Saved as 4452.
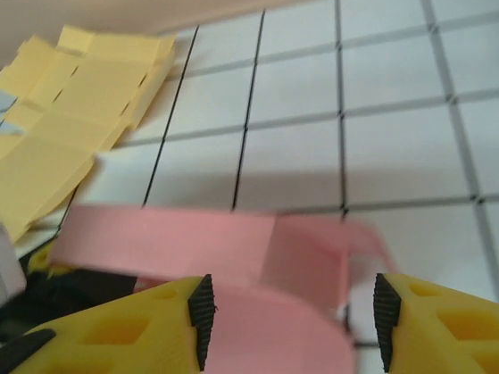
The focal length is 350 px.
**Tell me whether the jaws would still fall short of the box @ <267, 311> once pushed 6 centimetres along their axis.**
Yes

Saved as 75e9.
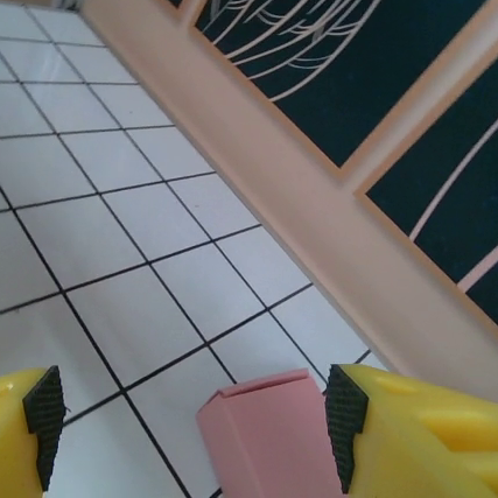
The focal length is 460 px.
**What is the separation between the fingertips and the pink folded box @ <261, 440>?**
28.0 centimetres

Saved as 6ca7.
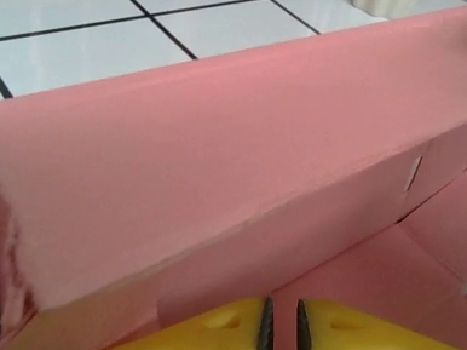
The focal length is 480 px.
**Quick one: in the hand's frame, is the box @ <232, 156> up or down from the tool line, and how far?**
3.8 centimetres up

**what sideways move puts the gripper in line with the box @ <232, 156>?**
0.8 centimetres to the left

